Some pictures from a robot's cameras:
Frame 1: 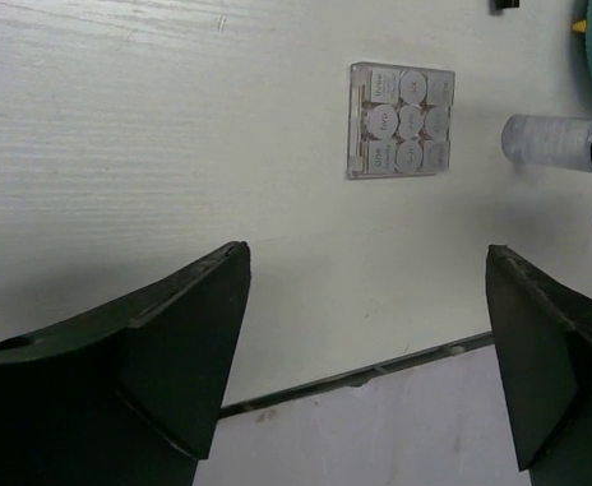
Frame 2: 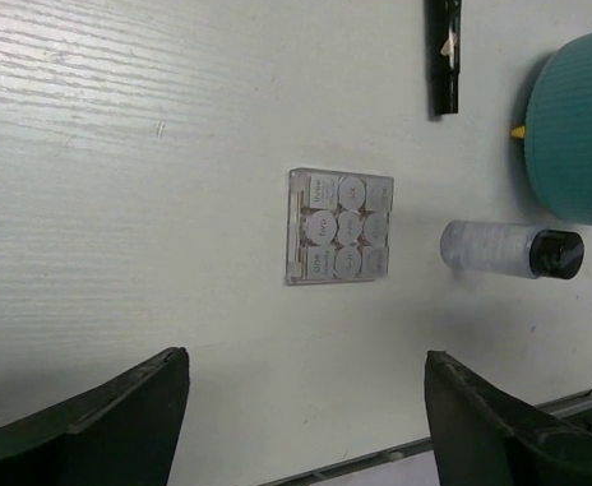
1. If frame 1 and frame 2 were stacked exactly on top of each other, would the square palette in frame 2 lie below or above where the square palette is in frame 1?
below
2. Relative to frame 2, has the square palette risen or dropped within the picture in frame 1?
risen
